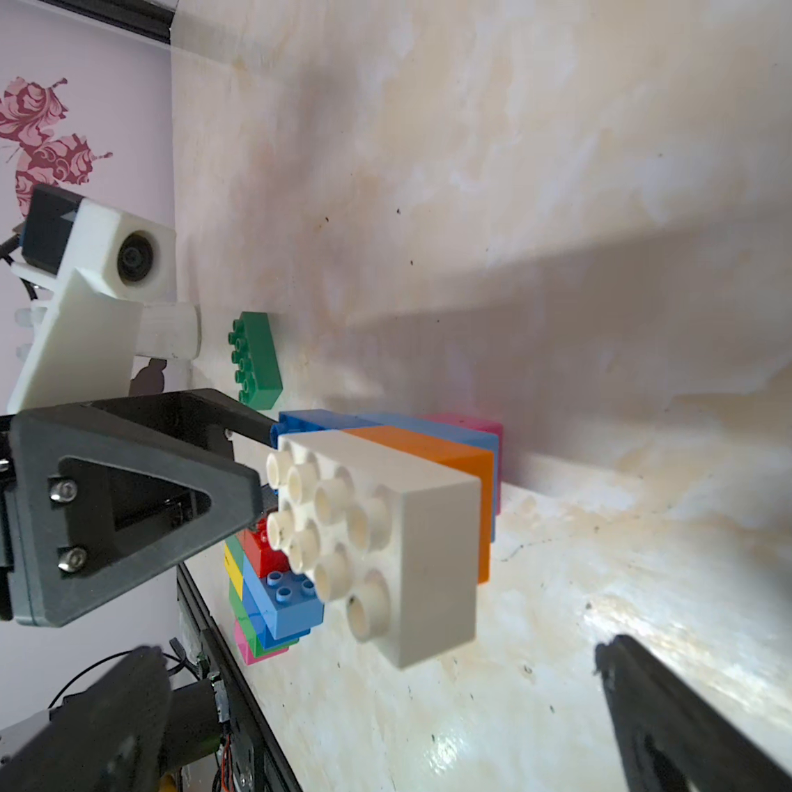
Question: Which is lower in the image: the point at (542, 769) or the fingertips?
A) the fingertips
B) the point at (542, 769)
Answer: B

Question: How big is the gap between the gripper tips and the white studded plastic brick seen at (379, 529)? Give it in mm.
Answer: 27 mm

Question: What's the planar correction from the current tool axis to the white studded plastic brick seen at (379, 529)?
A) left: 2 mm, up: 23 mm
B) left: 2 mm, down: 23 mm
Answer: A

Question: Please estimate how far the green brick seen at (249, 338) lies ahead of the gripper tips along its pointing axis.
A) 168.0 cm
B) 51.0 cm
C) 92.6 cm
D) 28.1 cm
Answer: D

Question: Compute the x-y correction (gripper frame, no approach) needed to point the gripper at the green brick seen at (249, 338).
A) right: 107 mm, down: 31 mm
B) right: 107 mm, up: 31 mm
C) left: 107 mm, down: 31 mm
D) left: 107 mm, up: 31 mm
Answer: C

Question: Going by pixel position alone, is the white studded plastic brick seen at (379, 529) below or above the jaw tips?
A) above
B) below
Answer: A

